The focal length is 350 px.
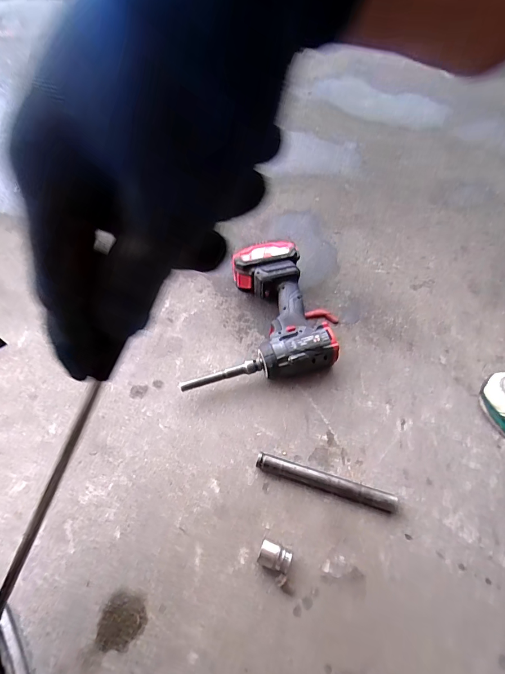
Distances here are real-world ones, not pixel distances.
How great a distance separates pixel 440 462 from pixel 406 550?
129mm

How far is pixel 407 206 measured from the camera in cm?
77.2

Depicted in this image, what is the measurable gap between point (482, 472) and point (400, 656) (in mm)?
243

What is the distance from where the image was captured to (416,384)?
1.823ft

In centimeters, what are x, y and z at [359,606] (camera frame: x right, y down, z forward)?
(12.2, 30.8, 40.7)

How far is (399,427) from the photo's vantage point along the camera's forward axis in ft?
1.72

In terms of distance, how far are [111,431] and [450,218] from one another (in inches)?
29.97

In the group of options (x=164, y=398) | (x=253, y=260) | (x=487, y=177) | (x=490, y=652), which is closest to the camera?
(x=490, y=652)

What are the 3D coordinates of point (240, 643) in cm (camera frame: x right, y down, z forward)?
(-1.3, 33.6, 39.0)

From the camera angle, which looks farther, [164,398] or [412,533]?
[164,398]

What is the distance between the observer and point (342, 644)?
1.280 feet

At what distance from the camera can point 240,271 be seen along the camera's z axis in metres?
0.61

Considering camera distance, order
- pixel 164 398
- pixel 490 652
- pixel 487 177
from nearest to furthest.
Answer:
1. pixel 490 652
2. pixel 164 398
3. pixel 487 177

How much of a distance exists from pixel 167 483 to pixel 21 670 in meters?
0.30

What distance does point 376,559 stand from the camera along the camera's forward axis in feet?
1.41

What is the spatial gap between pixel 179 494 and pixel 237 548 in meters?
0.10

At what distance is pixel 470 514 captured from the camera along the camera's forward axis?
455mm

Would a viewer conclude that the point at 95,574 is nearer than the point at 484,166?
Yes

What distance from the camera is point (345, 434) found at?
521 millimetres

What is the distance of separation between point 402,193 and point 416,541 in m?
0.69

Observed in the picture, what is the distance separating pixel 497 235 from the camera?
708 millimetres

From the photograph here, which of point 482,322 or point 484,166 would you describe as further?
point 484,166

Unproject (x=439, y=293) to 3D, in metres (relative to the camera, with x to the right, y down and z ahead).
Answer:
(0.342, -0.079, 0.649)
